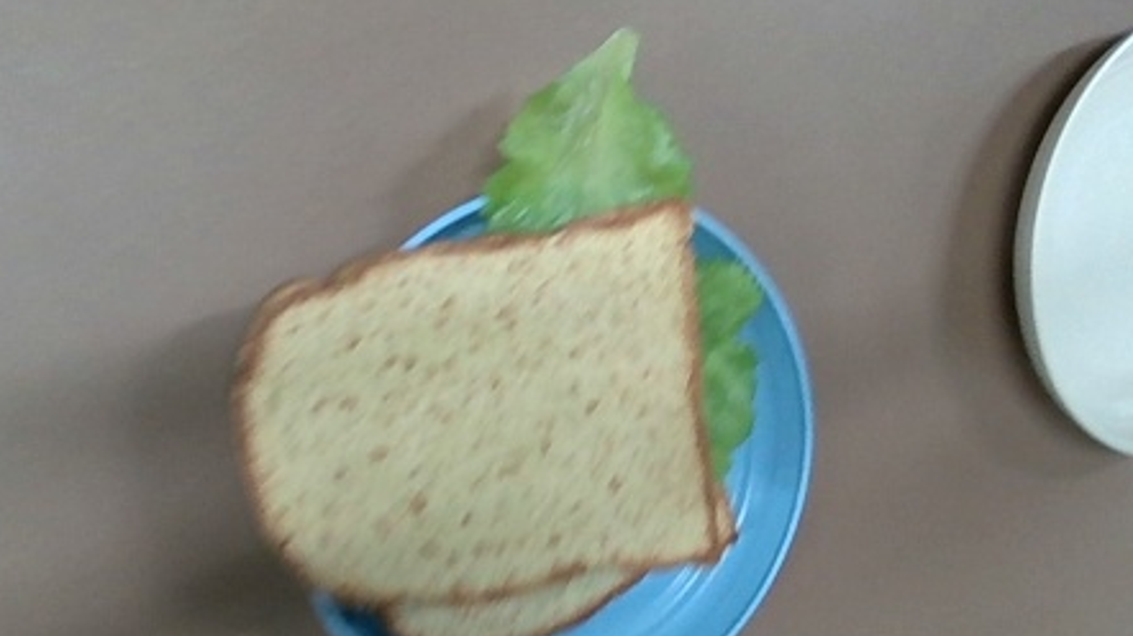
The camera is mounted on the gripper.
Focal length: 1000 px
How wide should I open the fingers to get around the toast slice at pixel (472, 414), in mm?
153
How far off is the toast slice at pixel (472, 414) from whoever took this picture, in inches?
12.4
